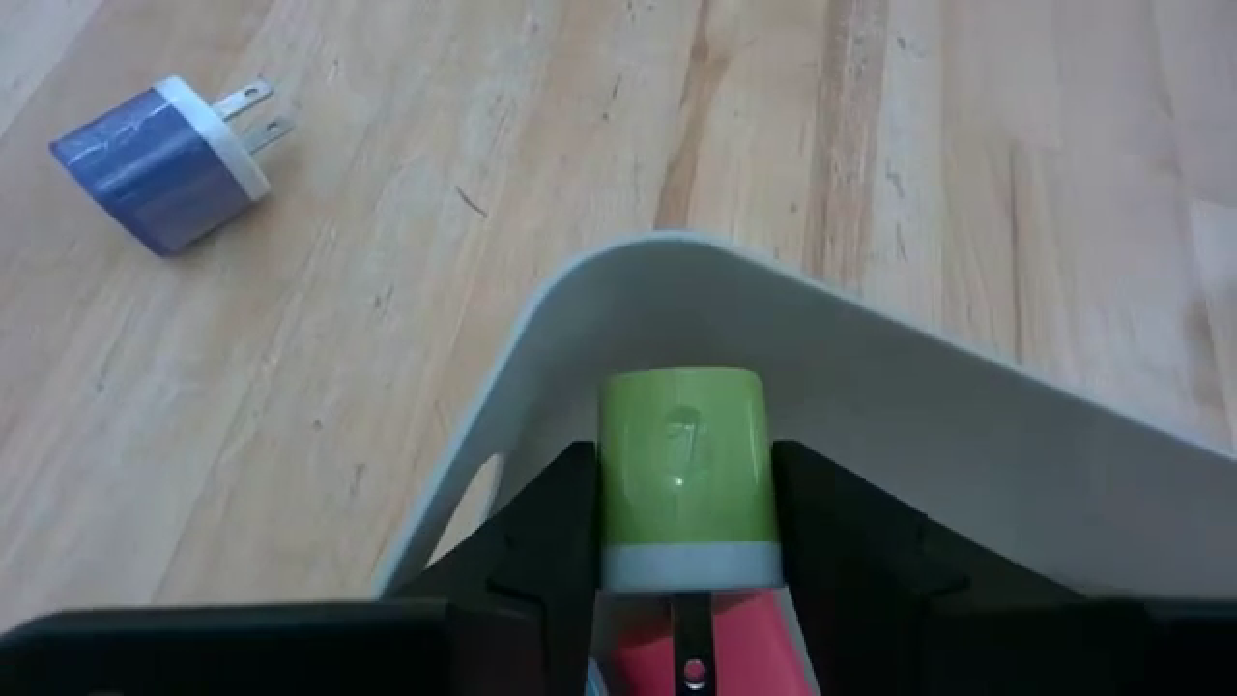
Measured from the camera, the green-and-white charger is 0.09 m away.
